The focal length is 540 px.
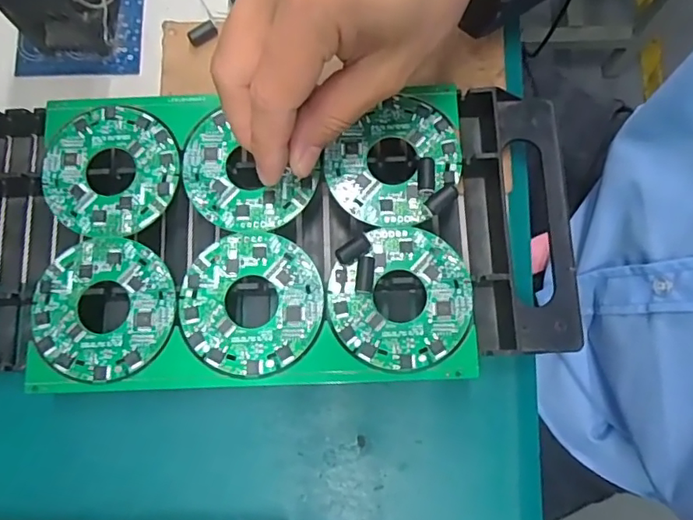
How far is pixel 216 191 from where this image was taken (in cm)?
27.1

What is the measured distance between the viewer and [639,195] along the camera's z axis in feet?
1.17

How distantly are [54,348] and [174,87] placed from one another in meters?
0.16

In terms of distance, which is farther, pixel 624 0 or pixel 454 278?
pixel 624 0

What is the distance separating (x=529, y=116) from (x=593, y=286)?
17.2 cm

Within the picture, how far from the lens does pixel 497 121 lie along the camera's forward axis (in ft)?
0.96

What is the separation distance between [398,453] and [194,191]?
0.17 metres

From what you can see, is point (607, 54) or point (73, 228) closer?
point (73, 228)

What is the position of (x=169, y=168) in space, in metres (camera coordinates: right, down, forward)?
(-0.090, -0.047, 0.274)

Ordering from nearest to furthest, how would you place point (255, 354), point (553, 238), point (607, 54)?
point (255, 354)
point (553, 238)
point (607, 54)

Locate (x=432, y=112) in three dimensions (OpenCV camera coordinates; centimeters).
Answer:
(4.4, -7.6, 27.7)

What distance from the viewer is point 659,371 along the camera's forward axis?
1.129 feet

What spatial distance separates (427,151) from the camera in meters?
0.27

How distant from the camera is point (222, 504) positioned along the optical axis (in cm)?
27.8

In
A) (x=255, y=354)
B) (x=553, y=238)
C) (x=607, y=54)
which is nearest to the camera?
(x=255, y=354)

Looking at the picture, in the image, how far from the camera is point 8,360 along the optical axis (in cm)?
28.6

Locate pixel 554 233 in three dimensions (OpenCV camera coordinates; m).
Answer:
(0.111, -0.014, 0.286)

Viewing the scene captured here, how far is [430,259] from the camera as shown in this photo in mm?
264

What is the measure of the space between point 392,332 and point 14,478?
0.21m

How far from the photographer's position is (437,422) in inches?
11.05

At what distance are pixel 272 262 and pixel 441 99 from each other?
12.1 cm

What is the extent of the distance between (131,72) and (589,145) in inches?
15.36

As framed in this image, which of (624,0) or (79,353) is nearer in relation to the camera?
(79,353)
